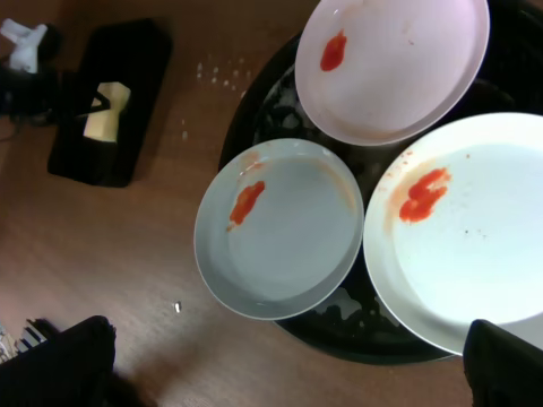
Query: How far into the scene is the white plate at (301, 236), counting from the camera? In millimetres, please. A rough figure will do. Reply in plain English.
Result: In this image, the depth of the white plate at (301, 236) is roughly 377 mm.
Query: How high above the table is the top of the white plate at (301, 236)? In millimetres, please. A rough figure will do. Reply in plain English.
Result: The top of the white plate at (301, 236) is 37 mm above the table.
